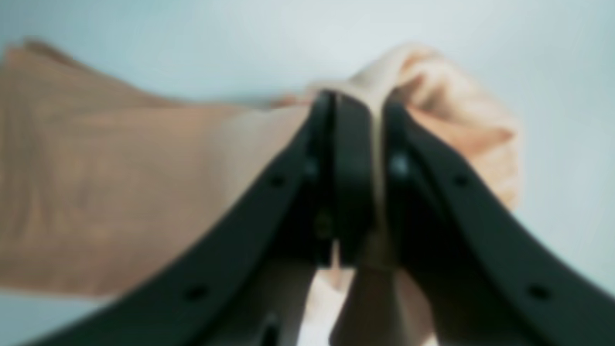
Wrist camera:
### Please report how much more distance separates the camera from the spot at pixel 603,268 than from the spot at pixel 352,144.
9.0 inches

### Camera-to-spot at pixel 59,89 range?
20.2 inches

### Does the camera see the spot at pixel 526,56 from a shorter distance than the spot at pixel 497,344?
no

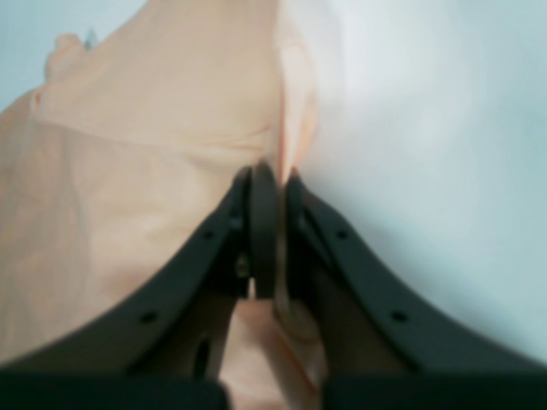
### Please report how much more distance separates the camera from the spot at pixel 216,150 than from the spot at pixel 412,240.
1.8 inches

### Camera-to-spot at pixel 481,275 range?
3.6 inches

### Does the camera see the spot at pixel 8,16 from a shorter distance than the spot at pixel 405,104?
no

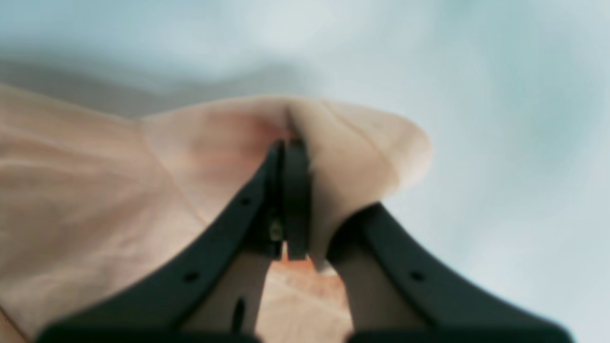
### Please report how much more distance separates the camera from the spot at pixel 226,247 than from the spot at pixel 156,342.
1.1 inches

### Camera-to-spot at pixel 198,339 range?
1.6 inches

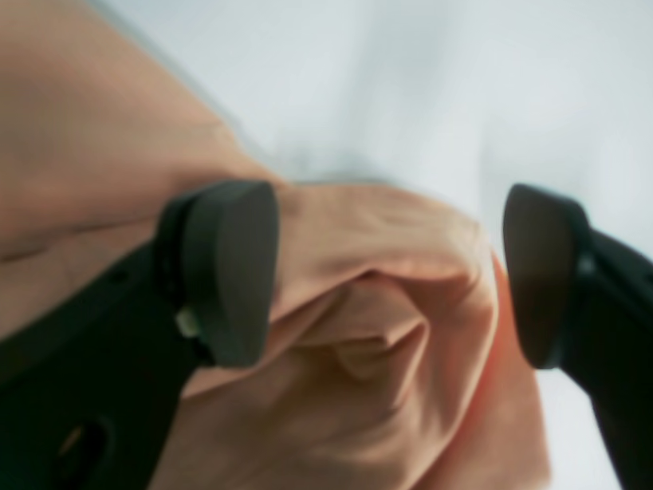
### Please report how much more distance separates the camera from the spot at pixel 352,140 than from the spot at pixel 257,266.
3.0 inches

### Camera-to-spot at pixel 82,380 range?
2.6 inches

